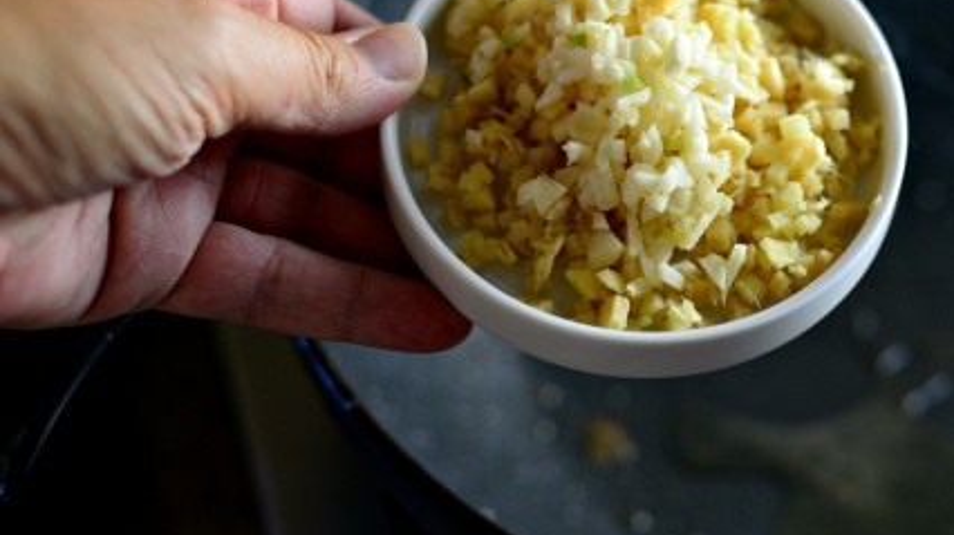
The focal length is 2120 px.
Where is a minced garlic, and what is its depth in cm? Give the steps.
Location: (641, 135)
Edge pixels: (431, 77), (861, 202)
Span in the image = sqrt((861 - 431)^2 + (202 - 77)^2) = 448 px
Real span: about 8.9 cm
Distance = focal length * real span / span in the image = 2120 * 8.9 / 448 = 42.1 cm
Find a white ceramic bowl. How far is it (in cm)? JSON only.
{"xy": [655, 343], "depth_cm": 40.3}
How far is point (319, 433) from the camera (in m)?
0.501
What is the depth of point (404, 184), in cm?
42.1
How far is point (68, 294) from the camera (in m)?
0.416
